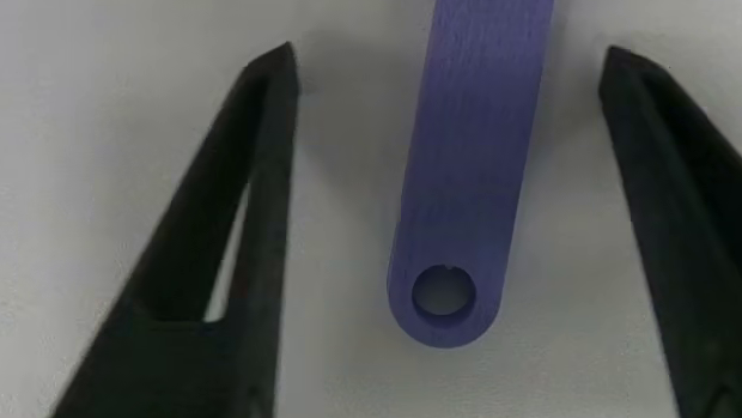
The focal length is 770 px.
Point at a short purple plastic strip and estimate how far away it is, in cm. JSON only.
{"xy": [493, 6], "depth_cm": 11.9}
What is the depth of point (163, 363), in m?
0.07
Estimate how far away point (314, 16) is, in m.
0.13
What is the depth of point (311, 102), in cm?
13.0
